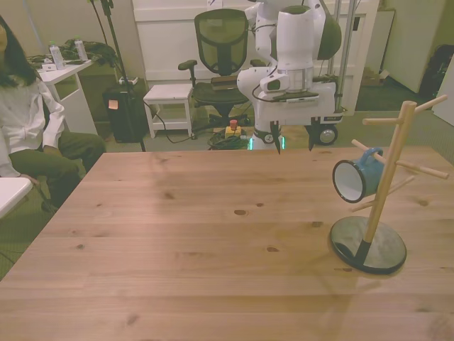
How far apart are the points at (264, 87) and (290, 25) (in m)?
0.142
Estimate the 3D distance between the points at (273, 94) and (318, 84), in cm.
11.8
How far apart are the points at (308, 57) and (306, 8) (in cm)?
10.2
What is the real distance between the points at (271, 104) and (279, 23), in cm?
18.3
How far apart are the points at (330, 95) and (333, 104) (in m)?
0.027
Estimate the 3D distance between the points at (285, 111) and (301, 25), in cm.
19.6
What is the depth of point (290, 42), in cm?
62.2
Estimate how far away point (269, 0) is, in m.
0.825
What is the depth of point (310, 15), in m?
0.605
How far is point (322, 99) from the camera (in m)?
0.702
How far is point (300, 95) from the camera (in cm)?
68.4
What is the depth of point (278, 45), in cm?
65.2
